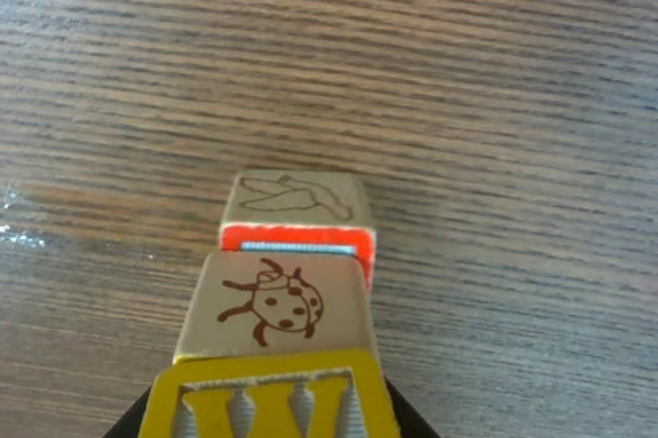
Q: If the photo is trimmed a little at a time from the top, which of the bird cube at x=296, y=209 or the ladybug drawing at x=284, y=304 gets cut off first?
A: the bird cube
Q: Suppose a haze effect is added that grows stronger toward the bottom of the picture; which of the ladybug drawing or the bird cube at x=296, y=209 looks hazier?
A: the ladybug drawing
